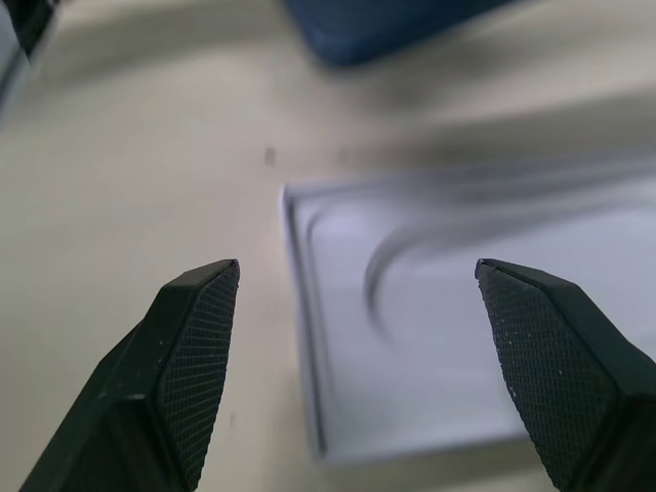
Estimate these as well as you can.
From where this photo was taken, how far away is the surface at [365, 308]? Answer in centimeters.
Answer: 14.1 centimeters or so.
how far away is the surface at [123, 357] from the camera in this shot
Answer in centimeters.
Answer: Looks like 6.2 centimeters.
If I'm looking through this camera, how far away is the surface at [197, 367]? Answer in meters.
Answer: Roughly 0.071 meters from the viewpoint.
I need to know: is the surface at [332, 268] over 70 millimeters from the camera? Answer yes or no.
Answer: Yes
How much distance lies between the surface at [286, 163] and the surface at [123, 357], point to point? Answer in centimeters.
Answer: I'd say 13.6 centimeters.
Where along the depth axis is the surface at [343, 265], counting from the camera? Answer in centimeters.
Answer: Approximately 15.2 centimeters.
